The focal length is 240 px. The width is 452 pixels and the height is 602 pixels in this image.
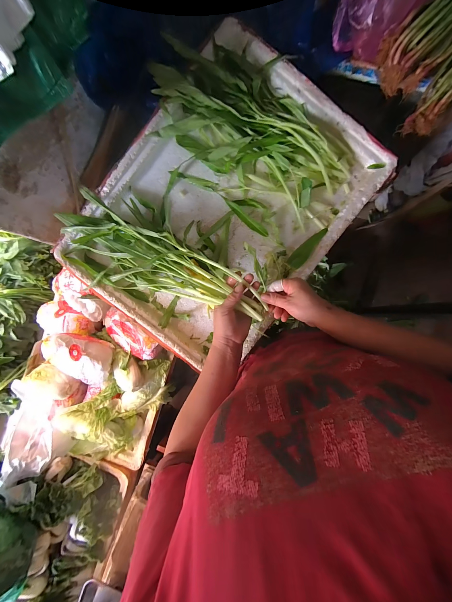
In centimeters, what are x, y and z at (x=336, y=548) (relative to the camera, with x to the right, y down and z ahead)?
(6.7, 15.1, 14.3)

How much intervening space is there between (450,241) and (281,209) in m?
0.997

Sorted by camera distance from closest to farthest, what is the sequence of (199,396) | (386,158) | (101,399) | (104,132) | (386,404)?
(386,404), (199,396), (386,158), (104,132), (101,399)

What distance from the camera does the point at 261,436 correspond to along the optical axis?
0.633 ft

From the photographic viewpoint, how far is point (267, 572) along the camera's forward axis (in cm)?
14.5

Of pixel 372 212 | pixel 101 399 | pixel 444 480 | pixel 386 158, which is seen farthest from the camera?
pixel 372 212

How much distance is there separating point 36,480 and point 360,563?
2.806 feet

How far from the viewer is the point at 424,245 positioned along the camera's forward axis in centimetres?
114.1

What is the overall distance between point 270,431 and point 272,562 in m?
0.073

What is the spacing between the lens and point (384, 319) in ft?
3.858

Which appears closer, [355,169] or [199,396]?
[199,396]

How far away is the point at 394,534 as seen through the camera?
139mm

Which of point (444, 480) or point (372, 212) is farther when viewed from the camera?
point (372, 212)

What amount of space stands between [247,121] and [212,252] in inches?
10.37

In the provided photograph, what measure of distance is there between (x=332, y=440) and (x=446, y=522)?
6.7cm

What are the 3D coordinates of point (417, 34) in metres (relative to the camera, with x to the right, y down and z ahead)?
(0.349, -0.486, 0.430)

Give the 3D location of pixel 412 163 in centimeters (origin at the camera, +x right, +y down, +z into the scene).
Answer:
(54.2, -40.0, 68.5)

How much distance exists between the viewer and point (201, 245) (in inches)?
20.20

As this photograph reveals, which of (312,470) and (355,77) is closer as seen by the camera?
(312,470)

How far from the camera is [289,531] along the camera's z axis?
155 millimetres

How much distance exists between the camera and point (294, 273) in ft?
1.630

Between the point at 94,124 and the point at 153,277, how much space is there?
39.6 centimetres

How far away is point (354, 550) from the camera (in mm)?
140
